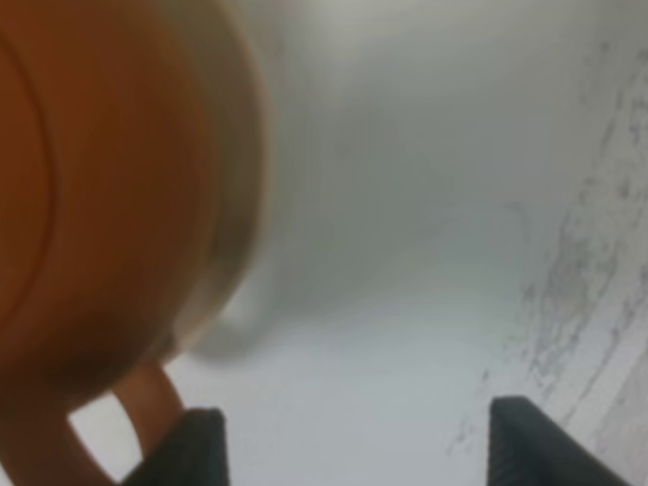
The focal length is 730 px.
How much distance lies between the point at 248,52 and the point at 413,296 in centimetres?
6.5

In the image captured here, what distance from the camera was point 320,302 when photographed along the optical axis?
0.17 metres

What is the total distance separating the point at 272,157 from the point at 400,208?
1.22 inches

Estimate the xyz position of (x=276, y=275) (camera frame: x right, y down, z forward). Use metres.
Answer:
(-0.011, 0.008, 0.166)

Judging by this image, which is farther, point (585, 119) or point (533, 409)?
point (585, 119)

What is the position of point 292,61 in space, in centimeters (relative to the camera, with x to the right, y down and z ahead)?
(-0.7, -3.9, 15.8)

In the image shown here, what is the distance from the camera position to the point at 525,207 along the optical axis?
16.6 cm

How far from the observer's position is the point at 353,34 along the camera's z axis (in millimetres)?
158

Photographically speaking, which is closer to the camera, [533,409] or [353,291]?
[533,409]

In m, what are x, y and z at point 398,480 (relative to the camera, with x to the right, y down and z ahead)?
(0.018, 0.058, 0.177)

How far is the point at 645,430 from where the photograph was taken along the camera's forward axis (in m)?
0.18

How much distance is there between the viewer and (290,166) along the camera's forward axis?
162 millimetres

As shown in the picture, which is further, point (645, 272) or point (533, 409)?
point (645, 272)

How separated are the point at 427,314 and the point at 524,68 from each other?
0.193 feet

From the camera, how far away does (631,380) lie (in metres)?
0.18

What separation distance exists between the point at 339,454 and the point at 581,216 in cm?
8.0

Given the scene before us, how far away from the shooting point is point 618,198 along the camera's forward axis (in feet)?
0.55

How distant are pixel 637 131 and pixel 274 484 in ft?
0.39

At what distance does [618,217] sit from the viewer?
0.556 feet

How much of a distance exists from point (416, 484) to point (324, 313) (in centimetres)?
4.9

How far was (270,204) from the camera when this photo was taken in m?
0.16
